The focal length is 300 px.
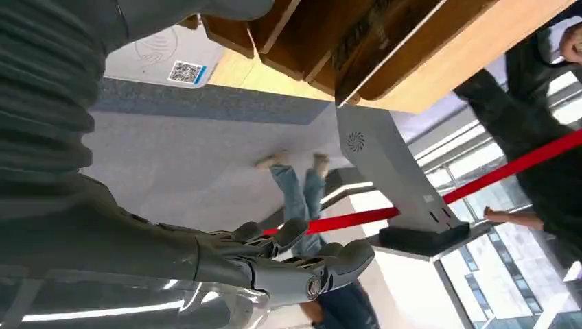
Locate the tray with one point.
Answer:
(309, 33)

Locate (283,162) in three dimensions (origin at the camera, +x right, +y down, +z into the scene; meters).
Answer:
(-0.072, -0.037, 2.745)

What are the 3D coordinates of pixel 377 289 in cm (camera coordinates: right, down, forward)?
(86.9, 124.1, 298.0)

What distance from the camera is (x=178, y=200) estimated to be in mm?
2736

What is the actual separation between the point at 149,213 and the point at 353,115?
7.407ft

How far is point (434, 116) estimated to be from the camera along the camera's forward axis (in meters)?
2.872

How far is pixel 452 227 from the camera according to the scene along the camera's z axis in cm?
110.3

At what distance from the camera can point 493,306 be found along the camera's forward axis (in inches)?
136.35

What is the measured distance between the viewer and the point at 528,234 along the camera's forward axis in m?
3.231

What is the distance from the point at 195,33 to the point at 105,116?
4.767 feet

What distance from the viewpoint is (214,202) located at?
3.140m

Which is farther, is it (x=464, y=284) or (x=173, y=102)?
(x=464, y=284)

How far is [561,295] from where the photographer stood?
10.048 feet

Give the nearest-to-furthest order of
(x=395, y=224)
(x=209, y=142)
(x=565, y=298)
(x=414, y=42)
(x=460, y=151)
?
(x=414, y=42) → (x=395, y=224) → (x=209, y=142) → (x=565, y=298) → (x=460, y=151)

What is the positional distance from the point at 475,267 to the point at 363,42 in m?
4.334

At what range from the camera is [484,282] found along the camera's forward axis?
3.526 meters

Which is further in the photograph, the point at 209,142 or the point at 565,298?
the point at 565,298

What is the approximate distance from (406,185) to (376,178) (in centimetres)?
13.3
